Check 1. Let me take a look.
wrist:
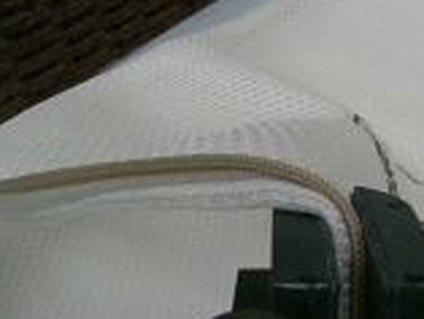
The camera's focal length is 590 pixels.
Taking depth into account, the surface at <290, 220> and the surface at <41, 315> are 13.3 cm apart.
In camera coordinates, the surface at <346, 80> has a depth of 28.7 cm.
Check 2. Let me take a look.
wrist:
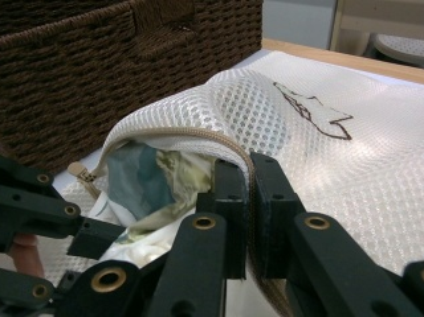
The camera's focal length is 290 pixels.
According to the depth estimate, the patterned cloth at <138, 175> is 15.2 cm from the camera.
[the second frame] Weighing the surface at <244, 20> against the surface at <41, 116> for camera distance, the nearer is the surface at <41, 116>.
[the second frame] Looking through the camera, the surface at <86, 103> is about 26.9 cm away.
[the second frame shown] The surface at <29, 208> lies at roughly 13.3 cm from the camera.
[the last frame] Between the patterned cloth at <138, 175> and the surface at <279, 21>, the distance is 153.4 cm.
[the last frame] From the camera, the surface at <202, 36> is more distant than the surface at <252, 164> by 24.5 cm.
